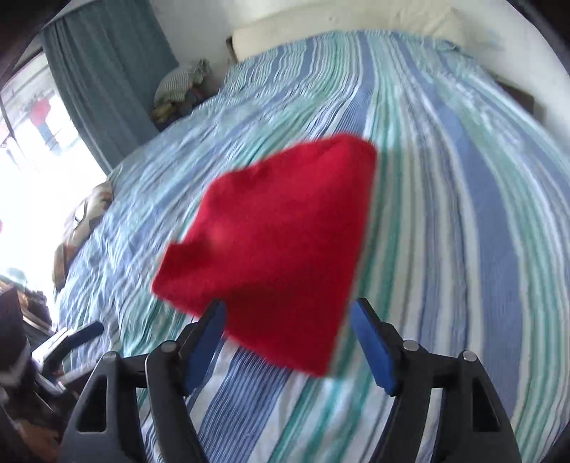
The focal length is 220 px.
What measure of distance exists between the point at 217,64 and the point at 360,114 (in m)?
2.027

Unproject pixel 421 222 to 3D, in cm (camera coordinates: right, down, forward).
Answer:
(12.3, -1.8, 17.3)

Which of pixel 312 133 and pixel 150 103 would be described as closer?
pixel 312 133

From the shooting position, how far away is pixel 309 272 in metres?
0.162

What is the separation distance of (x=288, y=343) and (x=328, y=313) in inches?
1.42

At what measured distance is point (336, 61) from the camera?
2.546ft

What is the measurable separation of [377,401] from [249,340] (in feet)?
0.334

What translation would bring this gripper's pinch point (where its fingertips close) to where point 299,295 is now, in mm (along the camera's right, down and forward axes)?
(8, 2, 28)

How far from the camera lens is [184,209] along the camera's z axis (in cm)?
32.5

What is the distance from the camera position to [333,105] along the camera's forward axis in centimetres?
42.7

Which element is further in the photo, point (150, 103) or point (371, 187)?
point (150, 103)

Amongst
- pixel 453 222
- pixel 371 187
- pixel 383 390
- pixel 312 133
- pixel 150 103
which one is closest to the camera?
pixel 383 390

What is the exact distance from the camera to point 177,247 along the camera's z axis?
21.0cm

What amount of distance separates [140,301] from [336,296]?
24.2 cm

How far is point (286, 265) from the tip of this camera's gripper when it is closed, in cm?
4.2

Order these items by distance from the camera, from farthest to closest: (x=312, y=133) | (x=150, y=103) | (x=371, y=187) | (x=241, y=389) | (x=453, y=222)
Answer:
(x=150, y=103) > (x=312, y=133) > (x=371, y=187) > (x=453, y=222) > (x=241, y=389)

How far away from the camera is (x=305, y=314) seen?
0.150 metres

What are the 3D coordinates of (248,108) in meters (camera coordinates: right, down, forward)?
(-0.133, -0.461, 0.641)

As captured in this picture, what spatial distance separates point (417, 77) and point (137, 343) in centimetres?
98.4

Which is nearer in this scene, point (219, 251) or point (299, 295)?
point (299, 295)

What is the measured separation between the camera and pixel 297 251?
0.558 ft

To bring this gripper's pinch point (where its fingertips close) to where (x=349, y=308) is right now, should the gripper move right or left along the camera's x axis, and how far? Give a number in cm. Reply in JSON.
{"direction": "right", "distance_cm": 4.5}

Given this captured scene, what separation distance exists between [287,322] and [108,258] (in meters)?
0.407

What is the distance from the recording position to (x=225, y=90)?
1.228 m

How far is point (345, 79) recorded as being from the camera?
64.0 cm

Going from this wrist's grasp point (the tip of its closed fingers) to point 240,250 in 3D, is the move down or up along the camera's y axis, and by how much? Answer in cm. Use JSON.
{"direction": "up", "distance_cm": 3.0}

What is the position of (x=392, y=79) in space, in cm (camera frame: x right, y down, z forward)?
(35.3, -54.4, 51.4)
